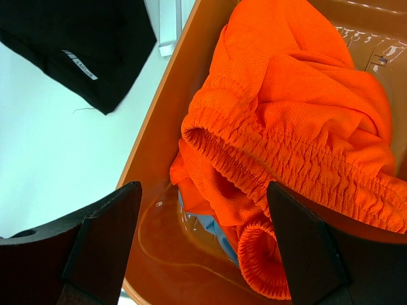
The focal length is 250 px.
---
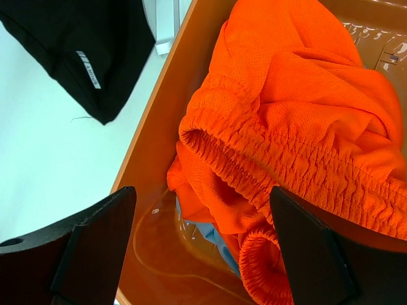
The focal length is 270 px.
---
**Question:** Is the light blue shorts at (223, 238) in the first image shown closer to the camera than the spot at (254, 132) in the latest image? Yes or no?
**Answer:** No

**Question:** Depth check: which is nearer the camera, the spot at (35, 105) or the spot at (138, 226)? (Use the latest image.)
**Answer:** The spot at (138, 226)

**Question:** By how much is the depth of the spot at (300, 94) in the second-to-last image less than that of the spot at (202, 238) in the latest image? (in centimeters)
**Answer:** 15.6 centimetres

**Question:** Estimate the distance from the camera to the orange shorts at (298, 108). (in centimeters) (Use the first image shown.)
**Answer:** 17.4 centimetres

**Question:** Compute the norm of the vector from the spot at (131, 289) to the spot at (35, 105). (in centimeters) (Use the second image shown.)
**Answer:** 38.7 centimetres

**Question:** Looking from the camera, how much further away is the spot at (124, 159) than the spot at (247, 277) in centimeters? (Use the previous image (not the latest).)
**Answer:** 16.2 centimetres

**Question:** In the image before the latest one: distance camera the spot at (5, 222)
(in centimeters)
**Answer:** 44.8 centimetres

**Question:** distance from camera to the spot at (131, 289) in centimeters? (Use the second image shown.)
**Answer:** 21.7 centimetres

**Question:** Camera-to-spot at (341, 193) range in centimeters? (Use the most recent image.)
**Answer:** 15.5 centimetres

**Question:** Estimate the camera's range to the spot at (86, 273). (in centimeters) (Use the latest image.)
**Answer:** 8.9 centimetres

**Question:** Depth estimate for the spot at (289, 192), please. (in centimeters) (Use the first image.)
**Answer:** 12.3 centimetres

